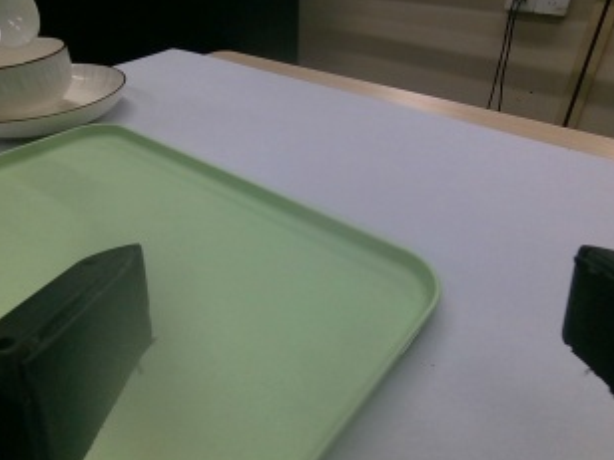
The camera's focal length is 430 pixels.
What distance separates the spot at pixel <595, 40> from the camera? 119.1 centimetres
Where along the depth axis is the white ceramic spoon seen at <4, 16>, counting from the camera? 39.1 centimetres
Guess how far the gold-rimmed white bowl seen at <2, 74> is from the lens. 38.9 centimetres
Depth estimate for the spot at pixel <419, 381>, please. 20.1 centimetres
